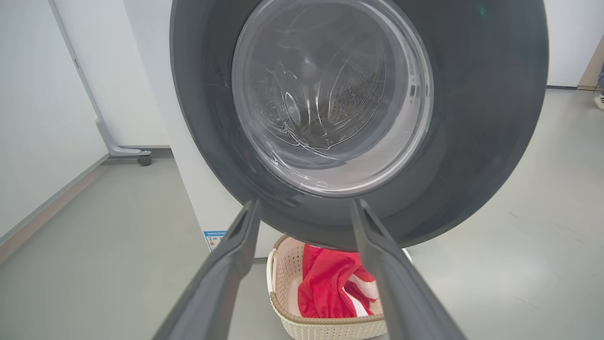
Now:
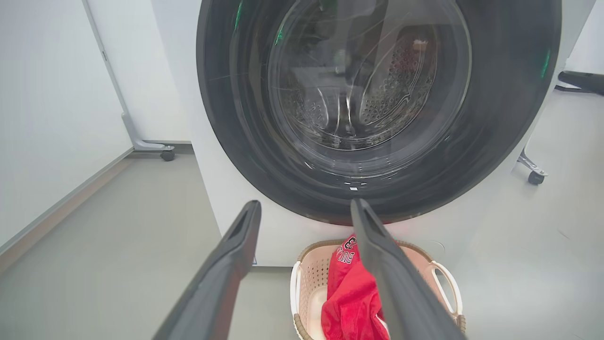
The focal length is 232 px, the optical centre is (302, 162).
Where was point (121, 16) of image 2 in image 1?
[93, 24]
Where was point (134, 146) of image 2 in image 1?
[109, 152]
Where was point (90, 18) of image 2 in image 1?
[61, 26]
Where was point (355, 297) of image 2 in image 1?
[325, 276]
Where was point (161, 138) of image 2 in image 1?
[137, 143]
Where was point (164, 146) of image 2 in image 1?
[141, 151]
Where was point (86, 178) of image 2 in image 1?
[62, 186]
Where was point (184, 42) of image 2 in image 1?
[161, 56]
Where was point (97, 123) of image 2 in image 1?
[71, 130]
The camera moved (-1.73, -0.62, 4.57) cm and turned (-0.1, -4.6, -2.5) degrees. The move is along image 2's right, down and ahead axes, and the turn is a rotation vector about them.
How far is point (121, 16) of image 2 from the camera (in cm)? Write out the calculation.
In image 1: (93, 24)
Lens distortion: too large to triangulate
Depth by eye ~ 66.8 cm
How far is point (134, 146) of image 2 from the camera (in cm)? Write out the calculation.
In image 1: (109, 152)
Lens distortion: too large to triangulate
Depth by eye ~ 88.1 cm
